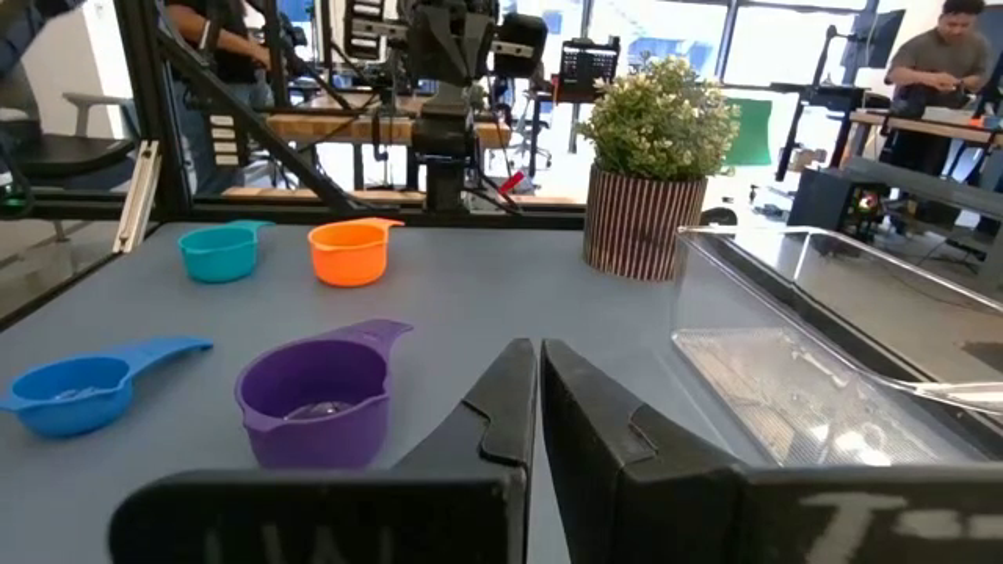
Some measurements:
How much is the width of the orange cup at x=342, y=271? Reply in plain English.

The span of the orange cup at x=342, y=271 from edge to edge is 7.2 cm.

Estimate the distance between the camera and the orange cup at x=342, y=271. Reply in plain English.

The range from the camera to the orange cup at x=342, y=271 is 50.4 cm.

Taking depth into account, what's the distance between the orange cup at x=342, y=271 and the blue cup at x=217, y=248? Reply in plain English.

The orange cup at x=342, y=271 and the blue cup at x=217, y=248 sit about 14.4 cm from each other.

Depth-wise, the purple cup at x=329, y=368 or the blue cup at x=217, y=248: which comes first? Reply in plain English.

Depth-wise, of the purple cup at x=329, y=368 and the blue cup at x=217, y=248, the nearer is the purple cup.

